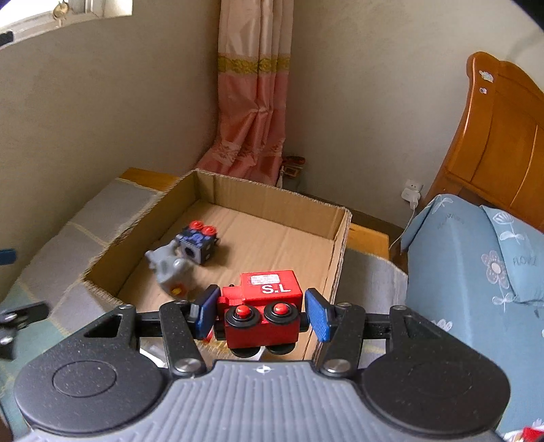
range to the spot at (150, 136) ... 58.6cm
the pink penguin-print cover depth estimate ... no pink penguin-print cover in view
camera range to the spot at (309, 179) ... 118.5cm
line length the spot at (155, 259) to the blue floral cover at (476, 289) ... 71.7cm
